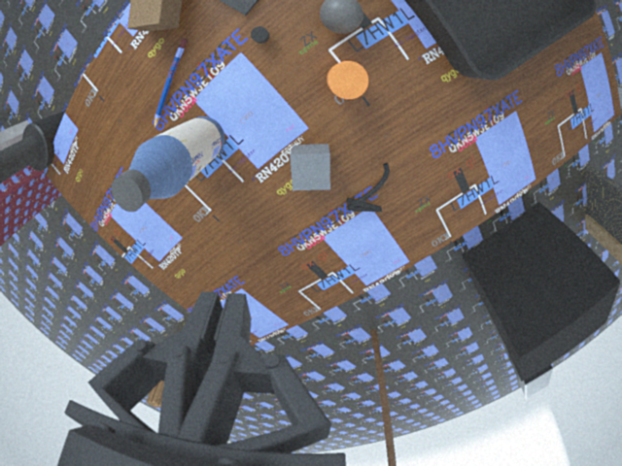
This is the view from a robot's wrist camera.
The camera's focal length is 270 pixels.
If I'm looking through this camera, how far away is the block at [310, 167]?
The camera is 28 centimetres from the block at [310, 167].

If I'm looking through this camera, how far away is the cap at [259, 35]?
The camera is 22 centimetres from the cap at [259, 35].

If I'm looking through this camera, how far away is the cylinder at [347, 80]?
The camera is 23 centimetres from the cylinder at [347, 80].

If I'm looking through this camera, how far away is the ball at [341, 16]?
The camera is 19 centimetres from the ball at [341, 16].

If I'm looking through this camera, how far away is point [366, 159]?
The camera is 31 centimetres from point [366, 159].

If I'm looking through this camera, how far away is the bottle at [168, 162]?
The camera is 19 centimetres from the bottle at [168, 162].

